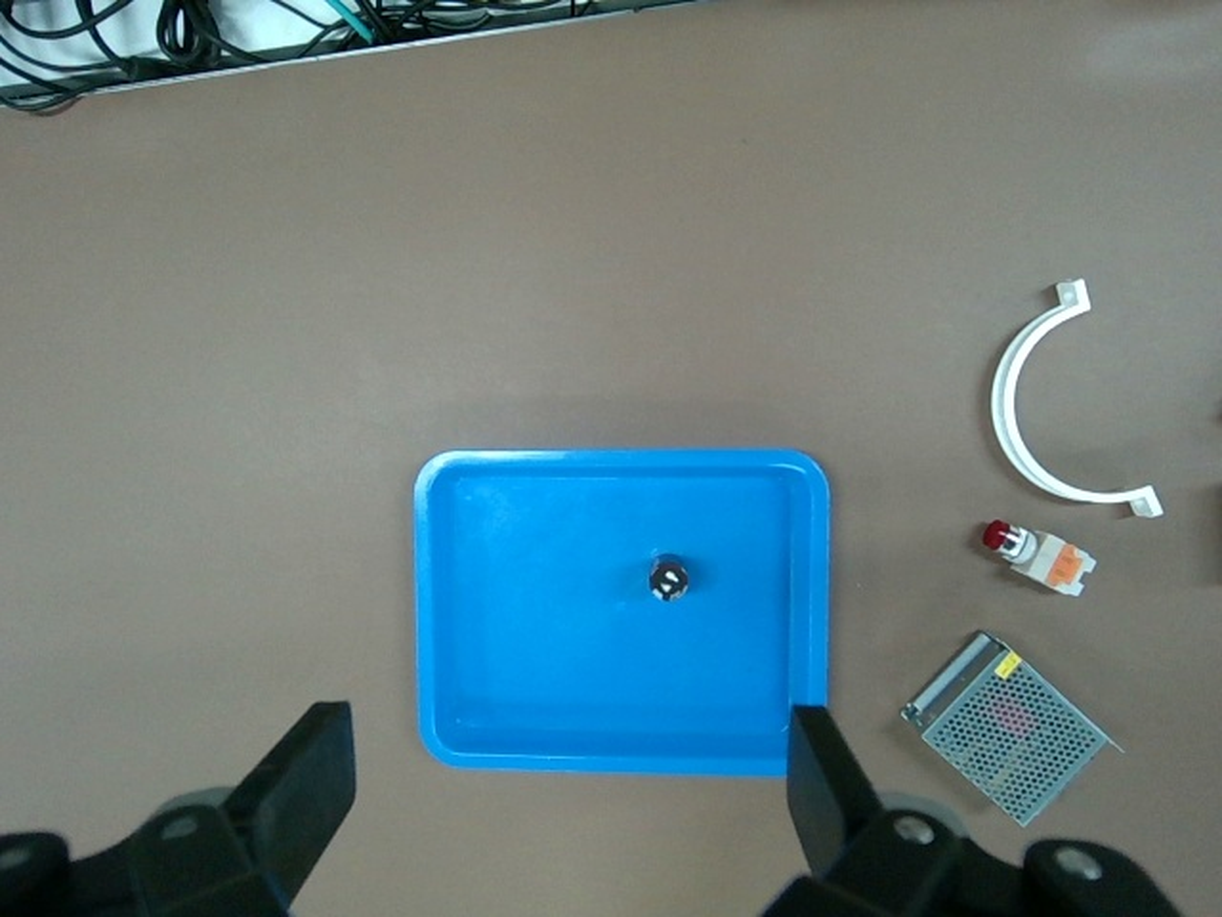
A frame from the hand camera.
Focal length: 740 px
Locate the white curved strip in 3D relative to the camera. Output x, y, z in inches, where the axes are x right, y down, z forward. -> (14.2, -5.1, 22.6)
